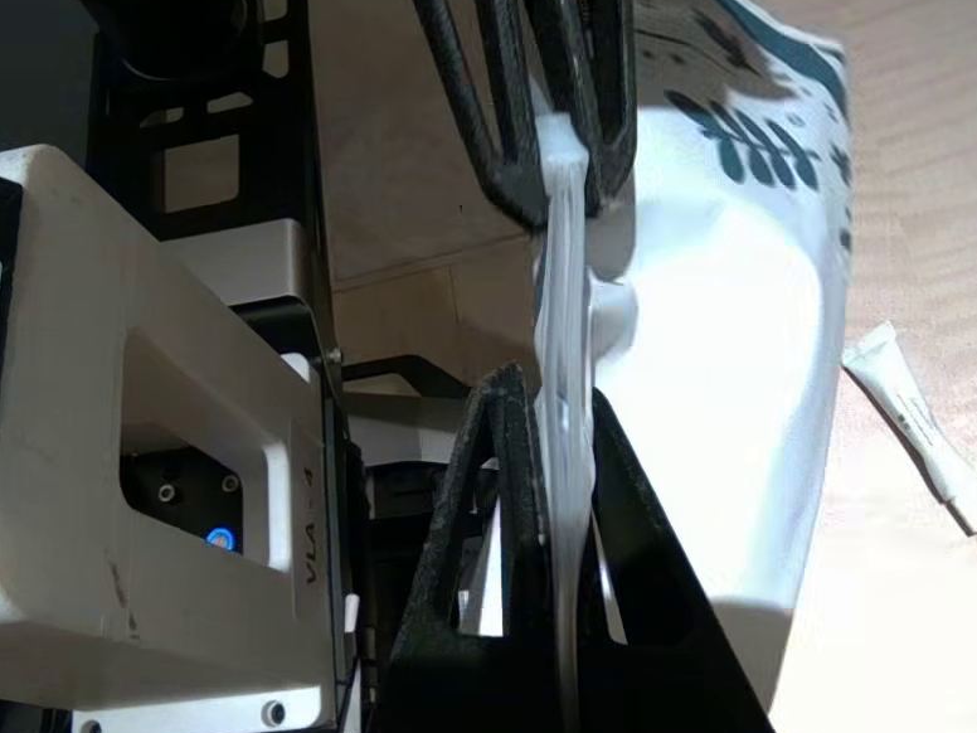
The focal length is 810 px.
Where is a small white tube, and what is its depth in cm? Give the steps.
Location: (873, 358)
Opposite edges: (864, 339), (974, 533)
Apparent span = √((974 − 864)² + (533 − 339)²) = 223 px
Real span ≈ 7.1 cm
Distance = focal length × real span ÷ apparent span = 810 × 7.1 ÷ 223 = 25.8 cm
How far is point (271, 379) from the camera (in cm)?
38.9
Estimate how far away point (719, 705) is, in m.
0.073
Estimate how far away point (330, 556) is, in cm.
43.1
